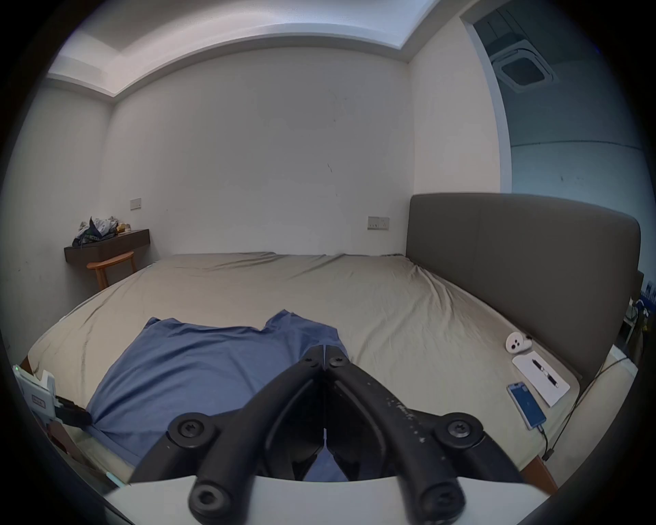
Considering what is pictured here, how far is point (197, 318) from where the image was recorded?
1.854ft

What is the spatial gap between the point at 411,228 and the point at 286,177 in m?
1.010

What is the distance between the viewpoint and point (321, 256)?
4.671 ft

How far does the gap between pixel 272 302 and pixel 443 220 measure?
1020 millimetres

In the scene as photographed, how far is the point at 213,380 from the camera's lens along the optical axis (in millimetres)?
338

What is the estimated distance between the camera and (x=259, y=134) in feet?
3.868

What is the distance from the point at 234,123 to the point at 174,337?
148.6 centimetres

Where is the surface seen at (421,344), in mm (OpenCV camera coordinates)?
(273, 240, 497)

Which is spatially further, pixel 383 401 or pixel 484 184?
pixel 484 184

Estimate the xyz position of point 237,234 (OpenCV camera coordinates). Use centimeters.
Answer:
(-69.4, -21.5, 137.0)

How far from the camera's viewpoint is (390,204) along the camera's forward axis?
1.427 m

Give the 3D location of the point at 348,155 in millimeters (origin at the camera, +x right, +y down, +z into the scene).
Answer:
(153, -800, 1295)

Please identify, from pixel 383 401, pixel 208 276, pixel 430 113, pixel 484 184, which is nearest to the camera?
pixel 383 401

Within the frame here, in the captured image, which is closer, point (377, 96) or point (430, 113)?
point (430, 113)

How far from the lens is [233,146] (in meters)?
1.177

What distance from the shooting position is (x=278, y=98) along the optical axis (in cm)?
110.6

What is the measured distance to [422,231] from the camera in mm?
1242

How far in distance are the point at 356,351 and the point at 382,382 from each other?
120 millimetres

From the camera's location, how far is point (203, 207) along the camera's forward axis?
1.277 m

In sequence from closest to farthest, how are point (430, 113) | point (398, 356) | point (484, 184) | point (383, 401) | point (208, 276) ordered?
point (383, 401) → point (398, 356) → point (484, 184) → point (208, 276) → point (430, 113)

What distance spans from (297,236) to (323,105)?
3.439 feet

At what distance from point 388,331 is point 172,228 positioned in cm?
174.6

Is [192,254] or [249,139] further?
[192,254]
